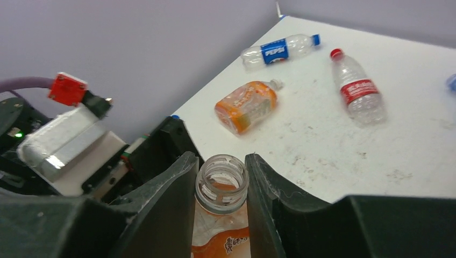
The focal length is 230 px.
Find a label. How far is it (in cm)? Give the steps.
Location: (274, 49)
Opposite edges: (262, 55), (287, 47)
Size in the image = √((287 - 262)² + (55 - 47)²) = 26 px
Actual size ≈ 7.5 cm
Distance = focal length · actual size / size in the image = 230 · 7.5 / 26 = 66.3 cm
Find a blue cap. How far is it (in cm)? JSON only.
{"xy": [315, 37], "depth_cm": 67.2}
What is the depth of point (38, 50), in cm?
52.2
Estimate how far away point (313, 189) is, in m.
0.460
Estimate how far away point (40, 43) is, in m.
0.519
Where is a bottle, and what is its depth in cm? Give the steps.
Location: (293, 47)
Opposite edges: (242, 61), (319, 39)
Size in the image = √((319 - 242)² + (61 - 39)²) = 80 px
Actual size ≈ 23.2 cm
Distance = focal length · actual size / size in the image = 230 · 23.2 / 80 = 66.7 cm
